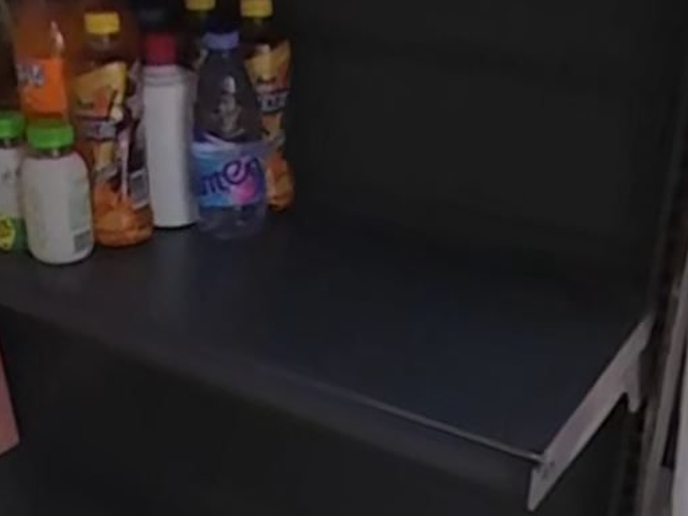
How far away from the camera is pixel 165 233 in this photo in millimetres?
937

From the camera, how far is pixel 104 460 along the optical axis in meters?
1.186

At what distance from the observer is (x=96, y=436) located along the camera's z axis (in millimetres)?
1205

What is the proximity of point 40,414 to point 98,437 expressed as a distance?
0.389 ft

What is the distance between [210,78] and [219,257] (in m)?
0.193

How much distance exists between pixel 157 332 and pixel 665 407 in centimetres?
46.3

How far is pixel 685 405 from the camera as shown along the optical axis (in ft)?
3.028

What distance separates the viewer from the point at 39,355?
3.984ft

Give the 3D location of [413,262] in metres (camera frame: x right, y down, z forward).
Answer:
(0.072, 0.005, 0.971)

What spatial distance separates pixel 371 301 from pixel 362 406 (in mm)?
317

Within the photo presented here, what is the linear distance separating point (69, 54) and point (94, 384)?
0.501 meters

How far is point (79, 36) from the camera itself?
82.6cm

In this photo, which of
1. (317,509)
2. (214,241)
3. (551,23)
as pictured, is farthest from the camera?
(317,509)

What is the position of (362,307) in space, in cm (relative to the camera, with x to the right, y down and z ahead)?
(1.9, 5.2, 98.5)

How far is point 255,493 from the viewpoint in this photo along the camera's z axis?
3.561ft

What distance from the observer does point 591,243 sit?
864 mm

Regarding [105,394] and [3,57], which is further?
[105,394]

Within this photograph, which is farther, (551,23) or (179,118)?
(179,118)

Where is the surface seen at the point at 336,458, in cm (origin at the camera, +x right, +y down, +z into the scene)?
(-0.8, 21.7, 100.8)

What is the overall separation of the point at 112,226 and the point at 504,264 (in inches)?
14.97

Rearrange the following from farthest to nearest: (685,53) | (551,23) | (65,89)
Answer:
(65,89)
(685,53)
(551,23)

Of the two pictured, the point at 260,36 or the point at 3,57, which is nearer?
the point at 260,36

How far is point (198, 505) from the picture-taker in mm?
1126
